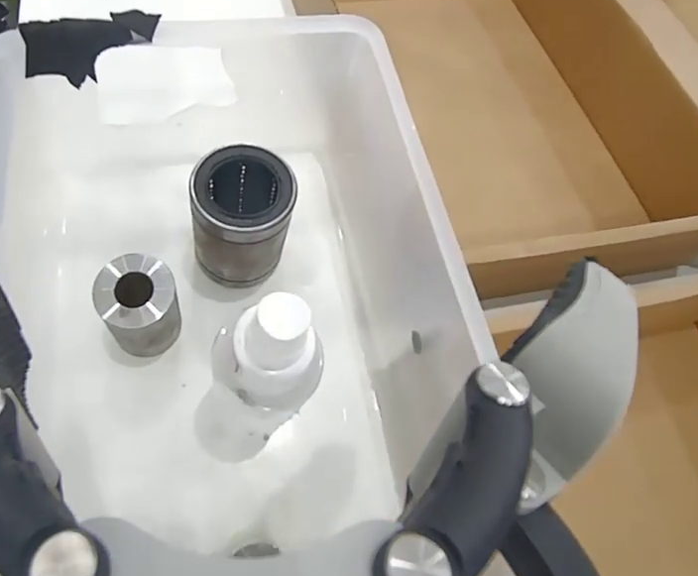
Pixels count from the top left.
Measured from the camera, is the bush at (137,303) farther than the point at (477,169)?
No
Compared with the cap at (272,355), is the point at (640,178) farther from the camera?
Yes
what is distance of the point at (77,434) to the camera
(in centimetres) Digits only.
22.2
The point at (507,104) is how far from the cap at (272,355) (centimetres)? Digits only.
31.7
